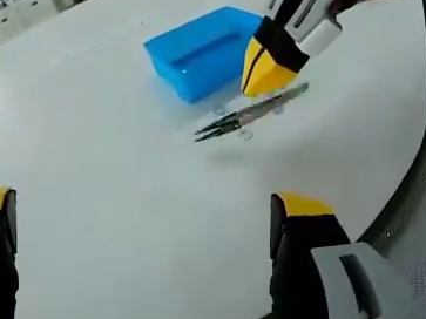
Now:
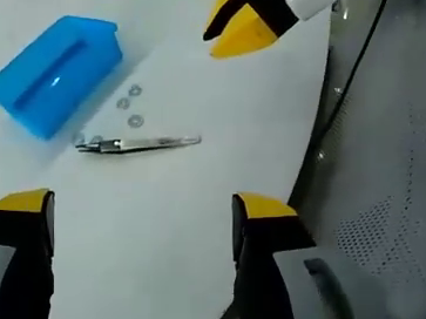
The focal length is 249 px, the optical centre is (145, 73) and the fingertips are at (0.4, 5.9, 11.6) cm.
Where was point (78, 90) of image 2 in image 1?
[227, 71]
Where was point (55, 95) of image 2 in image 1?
[206, 69]
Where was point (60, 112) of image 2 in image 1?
[209, 83]
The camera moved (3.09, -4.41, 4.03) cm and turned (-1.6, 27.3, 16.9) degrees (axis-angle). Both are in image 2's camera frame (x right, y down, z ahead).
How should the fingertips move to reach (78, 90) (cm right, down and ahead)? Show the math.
Same point in image 1: (227, 71)
Lens distortion: too large to triangulate
Depth by eye ≈ 29.0 cm
Right of the camera ≈ -8.1 cm
Down from the camera ≈ 2.0 cm
Offset = (right, down, depth) - fingertips = (-8.1, 2.0, 29.0) - (0.4, 5.9, 11.6) = (-8.5, -3.9, 17.4) cm
Is that point where the fingertips would close? no
